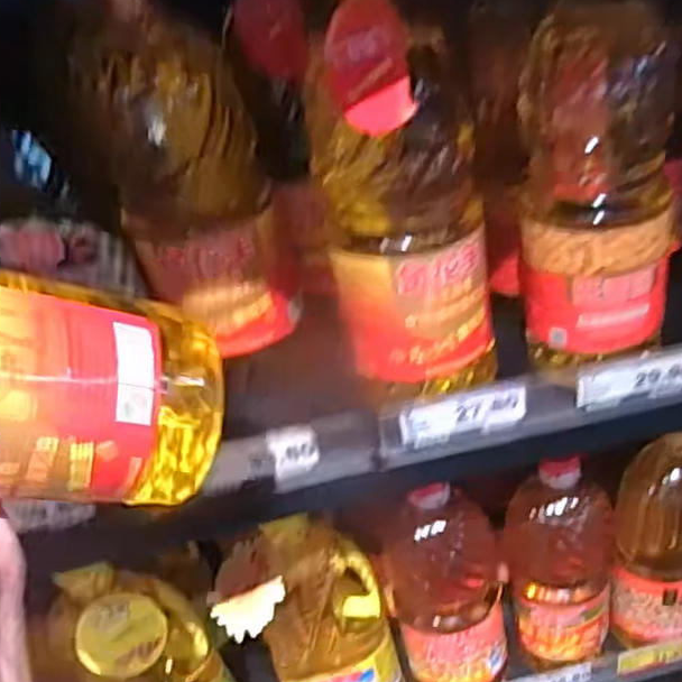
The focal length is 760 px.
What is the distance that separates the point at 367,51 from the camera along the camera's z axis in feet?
1.552

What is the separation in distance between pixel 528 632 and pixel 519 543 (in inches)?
4.25

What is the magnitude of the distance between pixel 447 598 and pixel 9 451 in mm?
444

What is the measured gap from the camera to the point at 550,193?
0.538m

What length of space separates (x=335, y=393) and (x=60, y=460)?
0.322m

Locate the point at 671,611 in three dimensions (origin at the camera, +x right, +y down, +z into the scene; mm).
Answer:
(332, 270, 689)

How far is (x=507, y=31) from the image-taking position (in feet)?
1.950

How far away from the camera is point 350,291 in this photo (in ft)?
1.782

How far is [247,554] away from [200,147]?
1.044 ft

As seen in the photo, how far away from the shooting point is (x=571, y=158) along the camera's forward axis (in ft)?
1.732

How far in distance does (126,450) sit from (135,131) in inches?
9.50

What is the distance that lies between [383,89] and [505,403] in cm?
21.0

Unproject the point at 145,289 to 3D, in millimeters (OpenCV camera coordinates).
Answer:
(-138, -28, 631)

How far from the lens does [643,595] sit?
692 mm

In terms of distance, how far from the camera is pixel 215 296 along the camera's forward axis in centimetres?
61.2

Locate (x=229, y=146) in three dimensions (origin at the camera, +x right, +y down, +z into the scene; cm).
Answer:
(-6.9, -12.4, 59.8)

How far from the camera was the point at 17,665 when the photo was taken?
396 mm

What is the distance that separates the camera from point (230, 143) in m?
0.598
